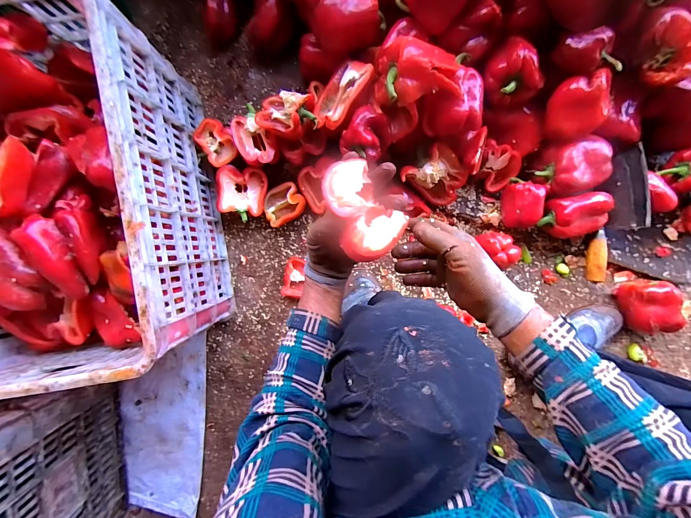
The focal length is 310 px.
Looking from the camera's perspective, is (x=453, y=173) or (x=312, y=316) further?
(x=453, y=173)

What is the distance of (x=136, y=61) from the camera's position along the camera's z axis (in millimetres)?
453

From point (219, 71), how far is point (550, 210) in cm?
71.5

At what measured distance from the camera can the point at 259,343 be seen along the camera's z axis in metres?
0.677

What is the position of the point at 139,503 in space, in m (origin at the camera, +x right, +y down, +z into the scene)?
(-0.452, 0.537, 0.683)

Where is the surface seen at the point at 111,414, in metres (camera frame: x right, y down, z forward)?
(-0.490, 0.326, 0.652)

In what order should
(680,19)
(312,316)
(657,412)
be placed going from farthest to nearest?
(680,19) → (312,316) → (657,412)

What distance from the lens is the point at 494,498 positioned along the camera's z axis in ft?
0.758

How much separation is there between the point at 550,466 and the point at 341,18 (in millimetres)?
684

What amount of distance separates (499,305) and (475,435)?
16.7 cm

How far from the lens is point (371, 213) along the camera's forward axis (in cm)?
38.7

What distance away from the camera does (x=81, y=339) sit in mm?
484

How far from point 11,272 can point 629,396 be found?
73.0 centimetres

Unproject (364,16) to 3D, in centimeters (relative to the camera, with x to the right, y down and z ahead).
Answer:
(3.0, -38.4, 49.2)

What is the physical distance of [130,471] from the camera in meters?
0.668

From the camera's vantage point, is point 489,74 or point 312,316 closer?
point 312,316

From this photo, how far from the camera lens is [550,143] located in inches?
22.60

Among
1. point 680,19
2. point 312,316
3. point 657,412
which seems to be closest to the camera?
point 657,412

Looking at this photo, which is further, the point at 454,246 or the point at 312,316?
the point at 312,316

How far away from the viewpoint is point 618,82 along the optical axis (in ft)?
1.783

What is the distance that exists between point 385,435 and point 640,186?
0.688 meters

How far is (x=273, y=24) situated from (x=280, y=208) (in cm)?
33.1

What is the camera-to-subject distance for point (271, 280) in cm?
66.8
